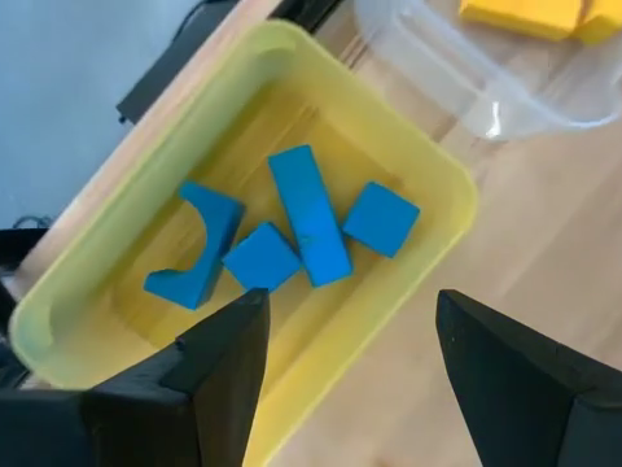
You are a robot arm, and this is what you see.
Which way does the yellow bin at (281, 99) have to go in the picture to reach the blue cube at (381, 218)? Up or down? down
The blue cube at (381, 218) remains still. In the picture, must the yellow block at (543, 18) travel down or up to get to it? down
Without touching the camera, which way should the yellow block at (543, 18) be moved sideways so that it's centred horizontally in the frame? left
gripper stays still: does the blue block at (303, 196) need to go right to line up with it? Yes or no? yes
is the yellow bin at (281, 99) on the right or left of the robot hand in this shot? left
